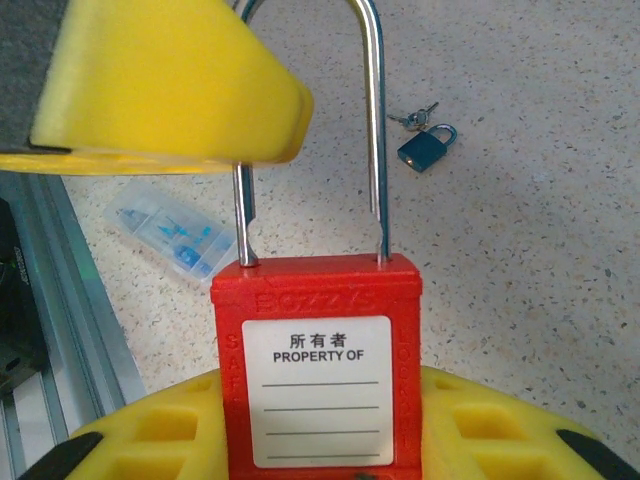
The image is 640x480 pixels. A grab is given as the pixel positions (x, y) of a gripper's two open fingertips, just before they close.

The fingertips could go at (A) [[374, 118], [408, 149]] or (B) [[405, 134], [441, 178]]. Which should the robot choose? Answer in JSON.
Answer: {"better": "B", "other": "finger_hits_object"}

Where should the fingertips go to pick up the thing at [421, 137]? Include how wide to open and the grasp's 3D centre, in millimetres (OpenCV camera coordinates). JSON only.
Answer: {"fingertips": [[411, 131], [454, 167]], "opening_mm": 47, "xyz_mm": [79, -69, 281]}

